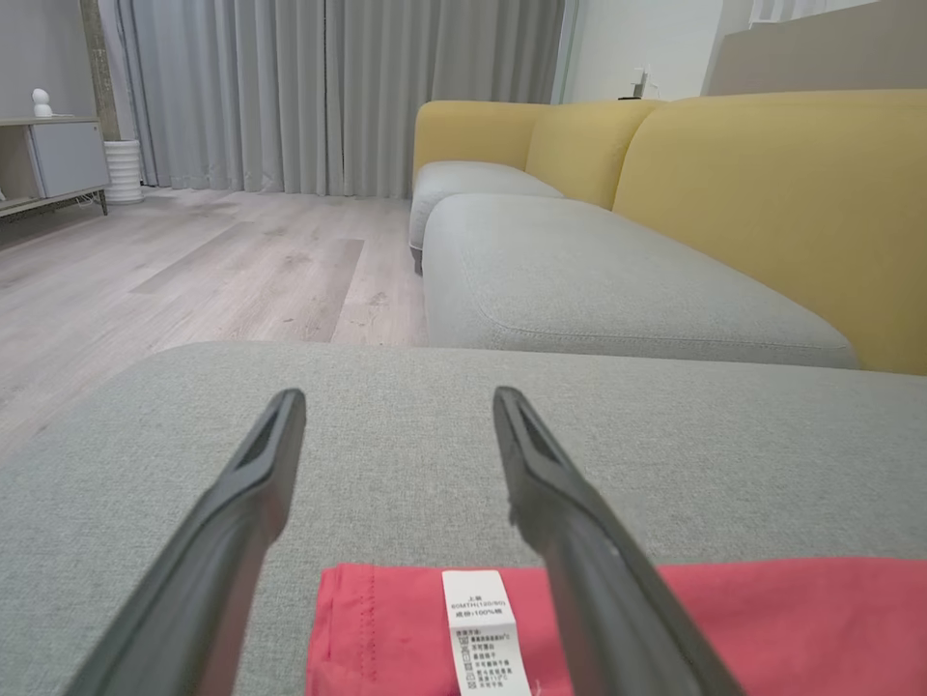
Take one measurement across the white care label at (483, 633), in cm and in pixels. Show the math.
Physical span ≈ 2.6 cm
Edge pixels: (451, 640), (515, 627)
Span in the image = √((515 - 451)² + (640 - 627)²) = 65 px
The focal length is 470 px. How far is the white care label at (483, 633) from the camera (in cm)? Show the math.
Distance = focal length · physical span / span in the image = 470 · 2.6 / 65 = 18.8 cm
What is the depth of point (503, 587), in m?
0.201
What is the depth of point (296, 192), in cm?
358.9
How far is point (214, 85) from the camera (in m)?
3.281
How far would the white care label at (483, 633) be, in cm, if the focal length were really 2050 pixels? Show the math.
Distance = focal length · physical span / span in the image = 2050 · 2.6 / 65 = 82.0 cm
